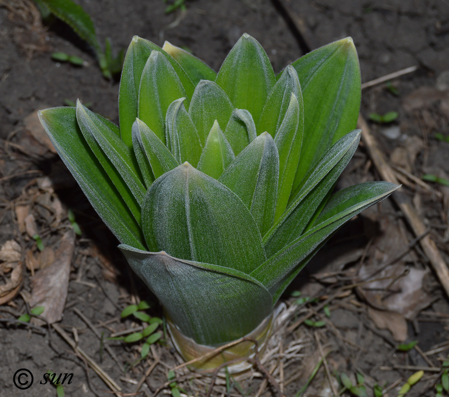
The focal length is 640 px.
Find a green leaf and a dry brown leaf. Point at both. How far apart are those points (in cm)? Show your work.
Green leaf: pixel (326, 99), depth ≈ 28.1 cm
Dry brown leaf: pixel (54, 282), depth ≈ 34.4 cm
Difference across the image ≈ 16.2 cm
Depth difference = 34.4 − 28.1 = 6.3 cm
Total distance = √(difference across the image² + depth difference²) = √(16.2² + 6.3²) = 17.4 cm
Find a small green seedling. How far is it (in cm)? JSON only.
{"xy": [67, 58], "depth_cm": 41.0}
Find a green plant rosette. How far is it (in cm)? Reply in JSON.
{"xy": [219, 179], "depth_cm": 25.1}
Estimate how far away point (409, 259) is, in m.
0.381
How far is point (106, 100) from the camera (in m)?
0.408
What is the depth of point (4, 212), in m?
0.354
